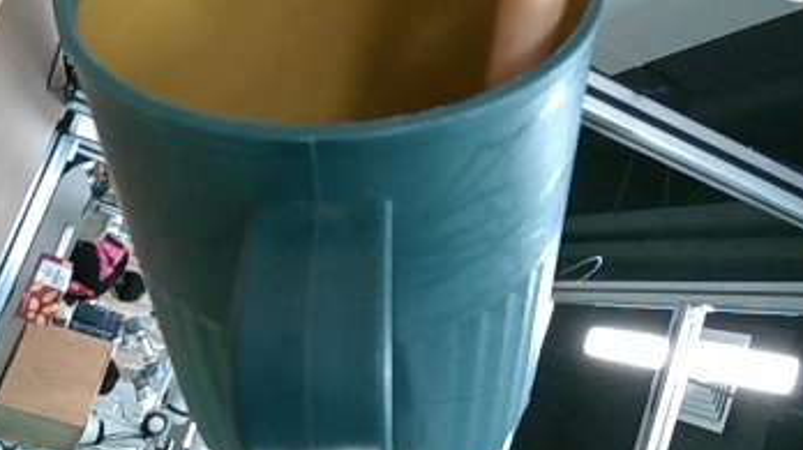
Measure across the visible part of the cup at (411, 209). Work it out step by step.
Actual size: about 6.4 cm
Opposite edges: (154, 298), (572, 154)
Size in the image = sqrt((572 - 154)^2 + (298 - 154)^2) = 442 px
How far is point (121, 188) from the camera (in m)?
0.12
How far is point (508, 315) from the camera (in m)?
0.13
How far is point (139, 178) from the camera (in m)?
0.12
